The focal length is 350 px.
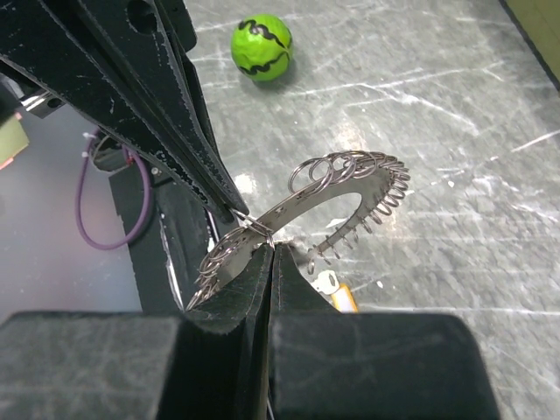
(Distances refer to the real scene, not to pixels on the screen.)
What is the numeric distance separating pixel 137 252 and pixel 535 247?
47.8 centimetres

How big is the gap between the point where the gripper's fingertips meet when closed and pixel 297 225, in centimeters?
27.8

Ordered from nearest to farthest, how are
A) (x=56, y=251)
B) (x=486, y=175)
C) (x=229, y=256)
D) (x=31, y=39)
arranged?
(x=31, y=39), (x=229, y=256), (x=486, y=175), (x=56, y=251)

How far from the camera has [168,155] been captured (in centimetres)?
11.8

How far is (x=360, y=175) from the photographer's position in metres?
0.171

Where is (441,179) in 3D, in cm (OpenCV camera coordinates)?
(18.1, -3.3, 40.1)

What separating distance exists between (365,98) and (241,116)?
17.2 cm

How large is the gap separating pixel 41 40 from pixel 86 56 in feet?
0.034

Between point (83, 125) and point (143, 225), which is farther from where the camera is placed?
point (83, 125)

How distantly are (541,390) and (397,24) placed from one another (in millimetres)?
460

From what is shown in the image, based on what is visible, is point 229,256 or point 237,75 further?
point 237,75

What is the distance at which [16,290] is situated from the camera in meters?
0.496

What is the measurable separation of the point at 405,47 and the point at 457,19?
0.075m

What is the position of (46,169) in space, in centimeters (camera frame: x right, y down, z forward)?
(-38.2, -6.2, 54.2)

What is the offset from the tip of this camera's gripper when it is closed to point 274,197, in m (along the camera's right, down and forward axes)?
(-0.010, -0.033, 0.294)

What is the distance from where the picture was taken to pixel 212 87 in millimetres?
512

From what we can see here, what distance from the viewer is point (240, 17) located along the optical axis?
0.535m

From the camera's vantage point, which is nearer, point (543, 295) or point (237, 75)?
point (543, 295)

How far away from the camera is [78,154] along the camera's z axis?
1.753ft

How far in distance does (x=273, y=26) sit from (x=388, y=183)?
319 millimetres

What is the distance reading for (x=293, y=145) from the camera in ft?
1.497

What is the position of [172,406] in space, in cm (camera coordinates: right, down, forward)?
(-1.1, 1.9, 3.3)

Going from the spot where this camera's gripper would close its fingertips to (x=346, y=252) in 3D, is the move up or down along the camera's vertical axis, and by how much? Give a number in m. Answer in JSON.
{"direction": "down", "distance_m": 0.033}

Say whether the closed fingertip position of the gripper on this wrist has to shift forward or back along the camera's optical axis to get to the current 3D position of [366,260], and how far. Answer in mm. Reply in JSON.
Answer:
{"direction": "forward", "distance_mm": 248}

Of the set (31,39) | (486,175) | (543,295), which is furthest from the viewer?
(486,175)

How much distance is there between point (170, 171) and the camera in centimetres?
12.3

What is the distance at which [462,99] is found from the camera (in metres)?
0.420
